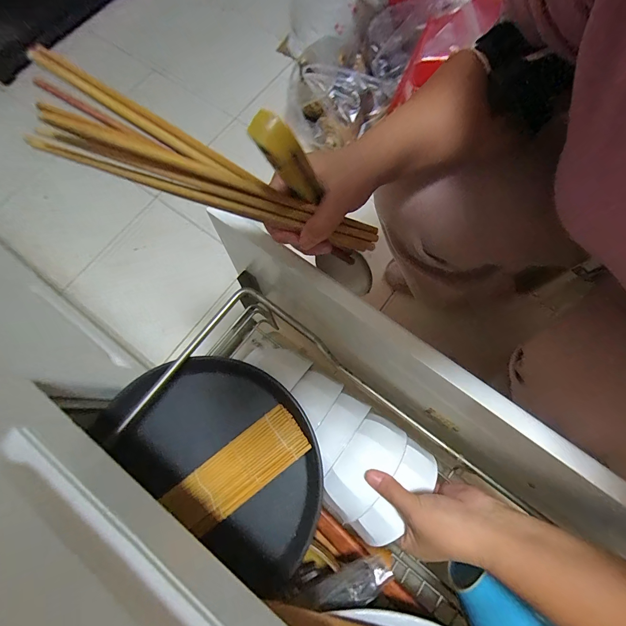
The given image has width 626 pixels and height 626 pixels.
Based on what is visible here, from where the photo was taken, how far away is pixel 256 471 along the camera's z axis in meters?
0.344

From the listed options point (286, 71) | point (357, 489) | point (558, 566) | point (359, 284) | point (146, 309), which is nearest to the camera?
point (558, 566)

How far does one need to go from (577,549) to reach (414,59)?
0.682 m

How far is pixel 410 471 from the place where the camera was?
1.135 ft

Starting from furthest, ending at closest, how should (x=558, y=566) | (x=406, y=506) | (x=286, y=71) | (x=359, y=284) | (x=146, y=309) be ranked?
(x=286, y=71) > (x=146, y=309) > (x=359, y=284) > (x=406, y=506) > (x=558, y=566)

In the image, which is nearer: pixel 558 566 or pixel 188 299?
pixel 558 566

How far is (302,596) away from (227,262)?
0.596 m

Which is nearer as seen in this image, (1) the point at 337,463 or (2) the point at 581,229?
(2) the point at 581,229

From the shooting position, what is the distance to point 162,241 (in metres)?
0.743

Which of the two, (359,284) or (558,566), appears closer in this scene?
(558,566)

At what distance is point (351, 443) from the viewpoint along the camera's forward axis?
356mm

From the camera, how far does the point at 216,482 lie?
34.7 cm

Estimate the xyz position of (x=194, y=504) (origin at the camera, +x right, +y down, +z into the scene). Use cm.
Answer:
(-12.2, 19.7, 34.1)

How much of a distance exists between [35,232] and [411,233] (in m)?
0.856

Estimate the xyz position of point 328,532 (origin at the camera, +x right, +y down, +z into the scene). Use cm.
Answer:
(1.7, 25.2, 38.0)

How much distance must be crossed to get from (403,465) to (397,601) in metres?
0.152

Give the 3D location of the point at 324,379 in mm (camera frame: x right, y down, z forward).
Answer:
(15, 82, 413)

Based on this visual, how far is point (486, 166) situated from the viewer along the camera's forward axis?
341mm

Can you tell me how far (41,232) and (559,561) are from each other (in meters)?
1.043

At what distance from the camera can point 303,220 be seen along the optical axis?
25.1cm

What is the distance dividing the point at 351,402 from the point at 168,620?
264 mm

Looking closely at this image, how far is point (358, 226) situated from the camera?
0.937 feet

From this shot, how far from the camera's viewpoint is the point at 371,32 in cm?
71.7
